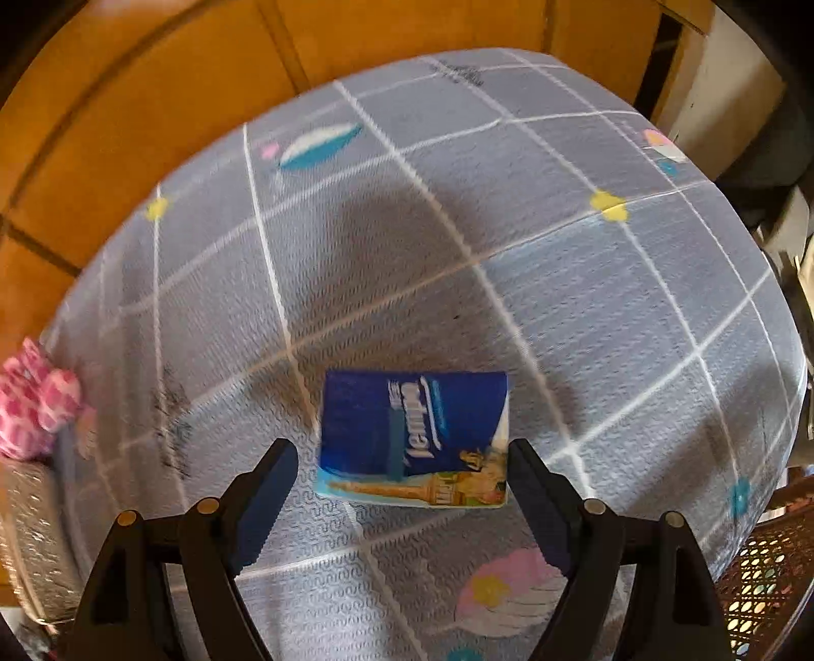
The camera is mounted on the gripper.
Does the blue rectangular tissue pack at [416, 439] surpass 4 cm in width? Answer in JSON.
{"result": true}
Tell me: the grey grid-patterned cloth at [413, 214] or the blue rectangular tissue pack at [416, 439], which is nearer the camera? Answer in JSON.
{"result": "blue rectangular tissue pack"}
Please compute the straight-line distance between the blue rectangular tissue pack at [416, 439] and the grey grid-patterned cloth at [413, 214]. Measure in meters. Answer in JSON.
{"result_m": 0.130}
